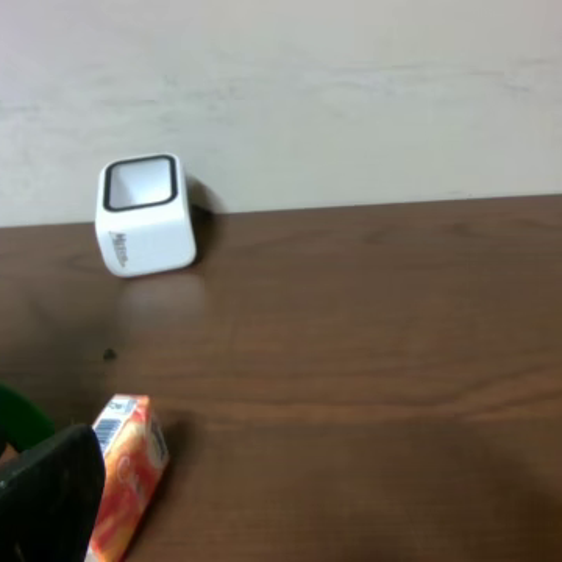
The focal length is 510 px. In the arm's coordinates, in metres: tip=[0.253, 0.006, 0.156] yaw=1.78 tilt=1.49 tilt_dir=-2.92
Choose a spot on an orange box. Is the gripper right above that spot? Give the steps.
Orange box: at (127, 423)
Going straight down, the gripper lands: below the picture
Error right in the picture ≈ -0.124 m
Error up in the picture ≈ 0.121 m
Picture right, in the arm's axes = (cos(yaw), sin(yaw)) = (cos(1.78), sin(1.78)) = (-0.208, 0.978)
Picture up, in the arm's axes = (-sin(yaw), cos(yaw)) = (-0.978, -0.208)
Move = error right × picture right + error up × picture up = -0.124 × (-0.208, 0.978) + 0.121 × (-0.978, -0.208) = (-0.093, -0.146) m
Target = tip + move = (0.253, 0.006) + (-0.093, -0.146) = (0.160, -0.140) m
Length of the move = √((-0.093)² + (-0.146)²) = 0.173 m
Lined up (within 0.02 m)? 0.173 ≥ 0.02, so no
